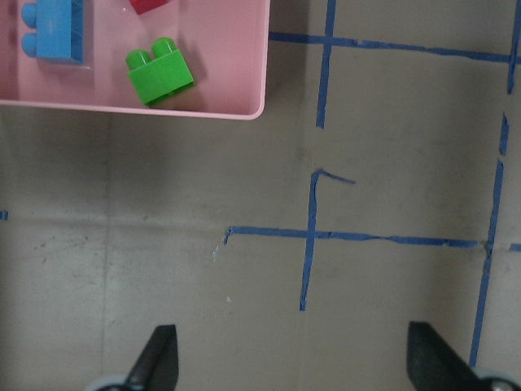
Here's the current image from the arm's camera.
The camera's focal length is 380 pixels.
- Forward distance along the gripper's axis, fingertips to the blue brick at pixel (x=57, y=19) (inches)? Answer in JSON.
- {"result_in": 10.6}
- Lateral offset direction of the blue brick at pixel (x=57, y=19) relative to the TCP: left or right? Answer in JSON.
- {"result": "left"}
